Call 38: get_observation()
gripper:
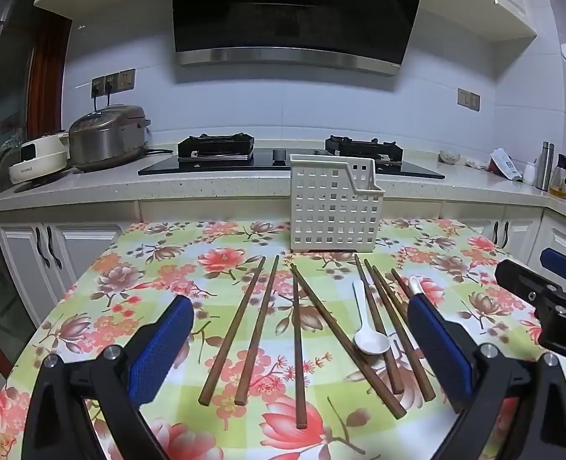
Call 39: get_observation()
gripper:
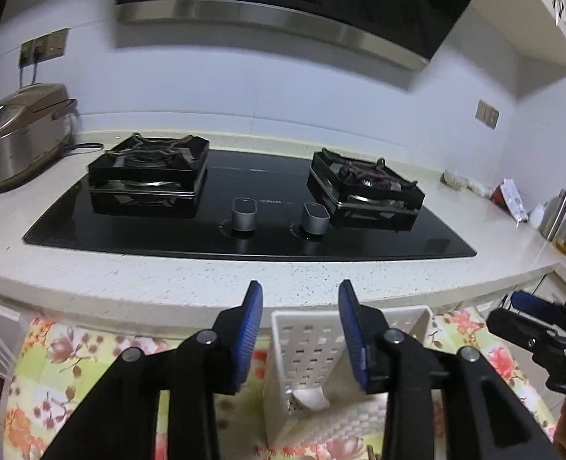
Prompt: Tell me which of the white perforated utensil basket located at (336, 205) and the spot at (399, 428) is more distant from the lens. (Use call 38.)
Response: The white perforated utensil basket located at (336, 205).

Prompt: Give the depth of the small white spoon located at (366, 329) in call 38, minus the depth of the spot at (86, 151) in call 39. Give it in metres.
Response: -0.314 m.

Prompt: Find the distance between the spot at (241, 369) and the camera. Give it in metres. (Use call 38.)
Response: Roughly 0.206 m.

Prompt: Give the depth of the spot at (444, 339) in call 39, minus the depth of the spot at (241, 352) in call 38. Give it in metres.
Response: 0.125 m.

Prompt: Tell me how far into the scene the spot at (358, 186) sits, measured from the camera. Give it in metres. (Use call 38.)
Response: Roughly 0.448 m.

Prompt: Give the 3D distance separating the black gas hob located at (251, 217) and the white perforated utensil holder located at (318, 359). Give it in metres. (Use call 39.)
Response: Roughly 0.193 m.

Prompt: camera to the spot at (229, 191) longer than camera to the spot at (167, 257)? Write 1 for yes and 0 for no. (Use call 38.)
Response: 1

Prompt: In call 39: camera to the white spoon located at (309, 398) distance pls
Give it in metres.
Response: Roughly 0.248 m.

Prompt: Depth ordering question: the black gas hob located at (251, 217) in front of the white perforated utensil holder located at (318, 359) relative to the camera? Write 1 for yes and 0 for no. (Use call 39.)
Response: 0

